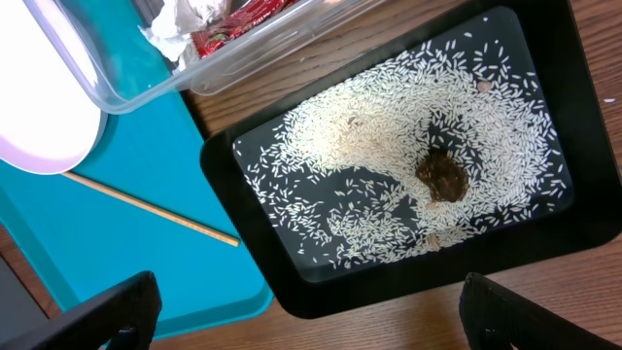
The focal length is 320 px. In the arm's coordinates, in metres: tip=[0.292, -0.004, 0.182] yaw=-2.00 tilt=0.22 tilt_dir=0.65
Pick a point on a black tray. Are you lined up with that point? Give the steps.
Black tray: at (581, 227)
Where the gripper would land: (352, 145)
Error right in the picture ~ 0.180 m
Error up in the picture ~ -0.054 m
Picture right, in the arm's axes = (cos(yaw), sin(yaw)) = (cos(-2.00), sin(-2.00)) = (-0.416, -0.909)
Picture up, in the arm's axes = (-sin(yaw), cos(yaw)) = (0.909, -0.416)
Move = error right * picture right + error up * picture up = 0.180 * (-0.416, -0.909) + (-0.054) * (0.909, -0.416) = (-0.124, -0.141) m
Target = tip + move = (0.292, -0.004) + (-0.124, -0.141) = (0.168, -0.145) m
Distance to move = sqrt((-0.124)**2 + (-0.141)**2) = 0.188 m
Lined up (within 0.02 m)? 0.188 >= 0.02, so no
